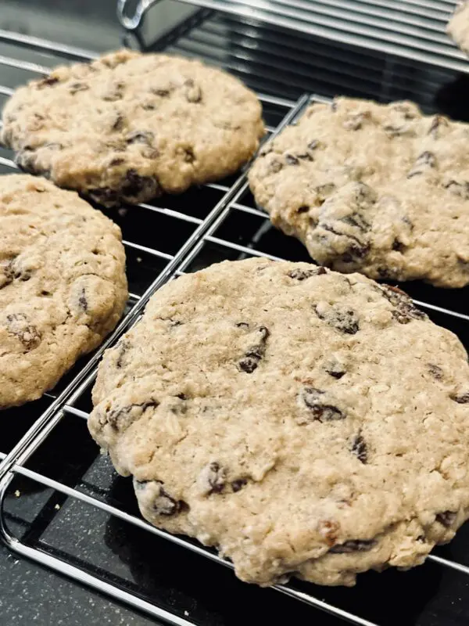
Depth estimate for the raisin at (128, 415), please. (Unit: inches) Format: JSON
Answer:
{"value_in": 9.8}
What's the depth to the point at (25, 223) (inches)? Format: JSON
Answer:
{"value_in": 12.0}
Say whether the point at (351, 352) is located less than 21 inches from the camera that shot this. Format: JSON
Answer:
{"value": true}
